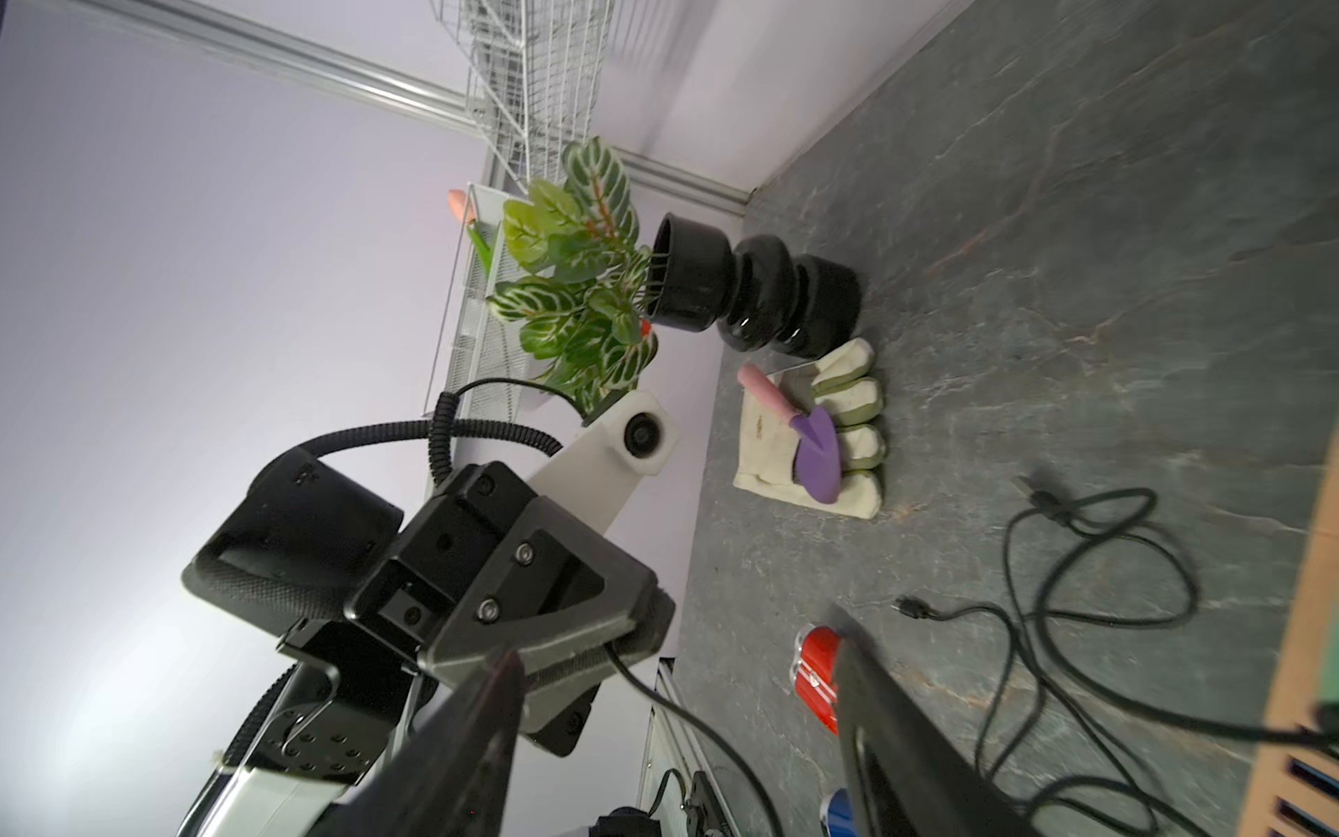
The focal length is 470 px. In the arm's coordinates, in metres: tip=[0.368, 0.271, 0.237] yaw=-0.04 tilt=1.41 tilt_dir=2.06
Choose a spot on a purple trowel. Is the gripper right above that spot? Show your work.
Purple trowel: at (820, 455)
Where the gripper would land: (1322, 698)
Error right in the image ≈ -0.215 m
Error up in the image ≈ 0.183 m
Image right, in the arm's axes = (cos(yaw), sin(yaw)) = (cos(-0.04), sin(-0.04)) = (0.999, -0.040)
Image up, in the arm's axes = (-sin(yaw), cos(yaw)) = (0.040, 0.999)
Move = error right × image right + error up × image up = -0.215 × (0.999, -0.040) + 0.183 × (0.040, 0.999) = (-0.207, 0.191) m
Target = tip + move = (0.368, 0.271) + (-0.207, 0.191) = (0.161, 0.462) m
Distance to move = √((-0.207)² + 0.191²) = 0.282 m
Lined up (within 0.02 m)? 0.282 ≥ 0.02, so no
